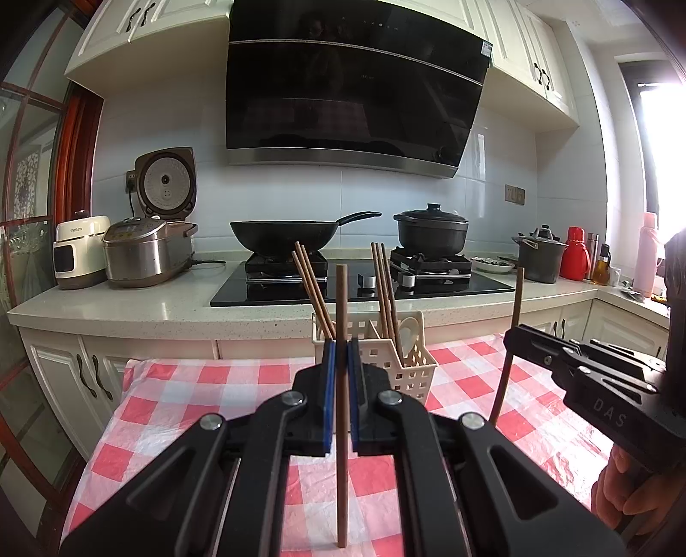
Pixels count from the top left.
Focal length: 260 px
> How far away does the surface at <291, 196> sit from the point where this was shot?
I'd say 98.4cm.
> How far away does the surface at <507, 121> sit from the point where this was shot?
I'd say 108.2cm.
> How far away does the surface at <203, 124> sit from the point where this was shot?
I'd say 81.7cm.
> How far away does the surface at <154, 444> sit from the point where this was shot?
I'd say 23.8cm.
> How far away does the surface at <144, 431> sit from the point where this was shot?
I'd say 25.4cm.
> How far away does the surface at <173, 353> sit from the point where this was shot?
I'd say 44.7cm.
